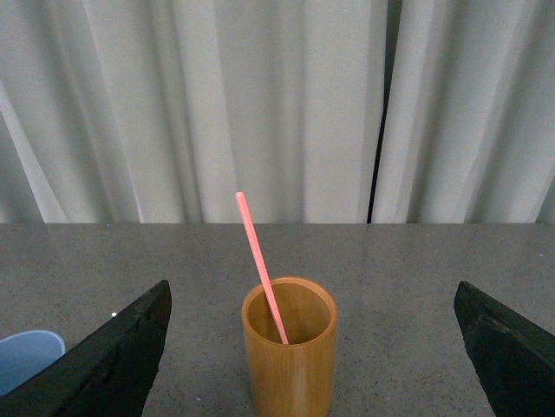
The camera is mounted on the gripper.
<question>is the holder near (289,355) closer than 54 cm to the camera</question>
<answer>Yes</answer>
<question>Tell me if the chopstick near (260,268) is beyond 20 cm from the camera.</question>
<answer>Yes</answer>
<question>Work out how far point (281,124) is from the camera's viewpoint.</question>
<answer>Maybe 59.9 cm.</answer>
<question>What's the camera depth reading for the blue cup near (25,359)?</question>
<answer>I'd say 30.9 cm.</answer>
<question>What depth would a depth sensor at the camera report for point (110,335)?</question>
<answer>7.5 cm.</answer>
